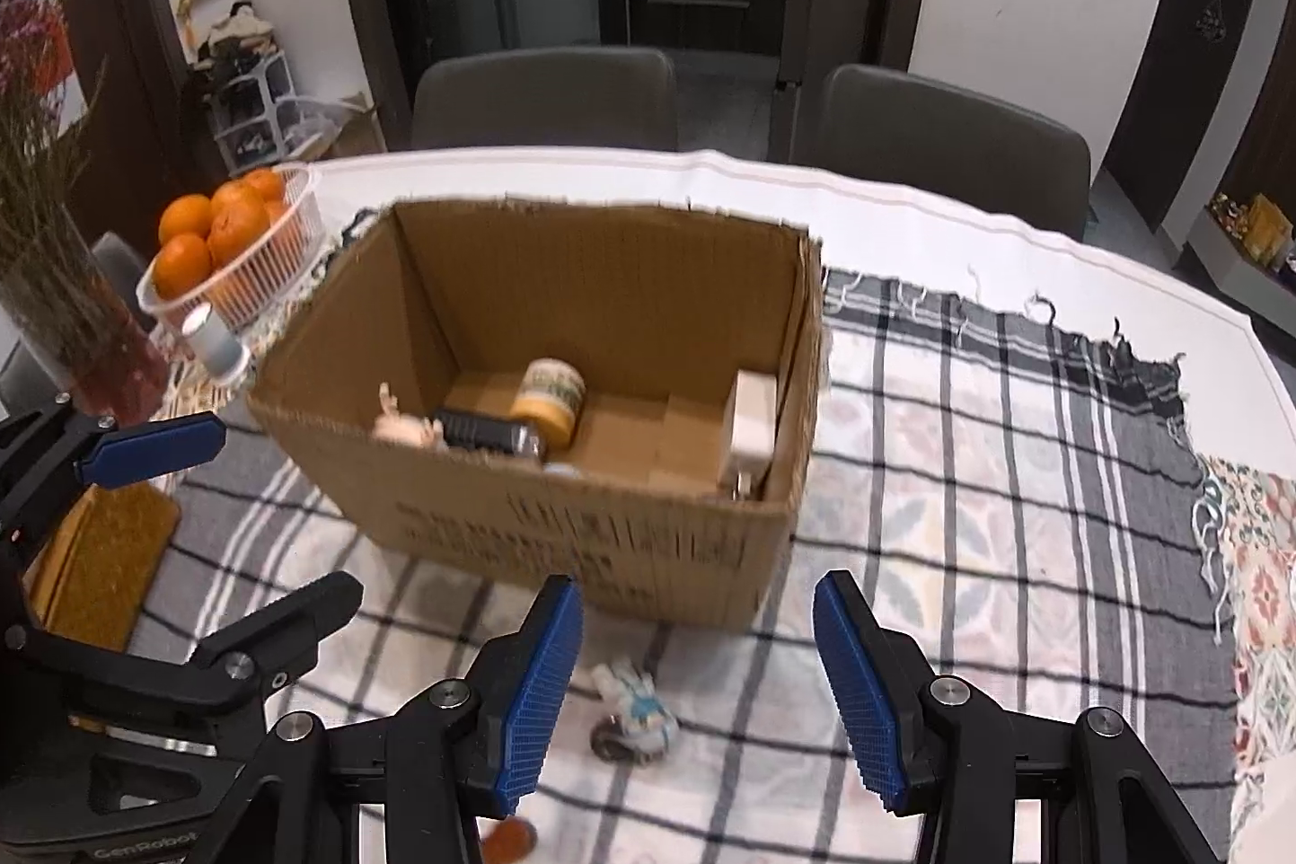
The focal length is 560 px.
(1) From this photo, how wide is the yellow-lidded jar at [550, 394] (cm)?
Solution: 3.8 cm
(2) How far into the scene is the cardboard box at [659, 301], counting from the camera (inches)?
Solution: 11.4 in
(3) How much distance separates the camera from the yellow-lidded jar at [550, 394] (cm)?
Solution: 31.6 cm
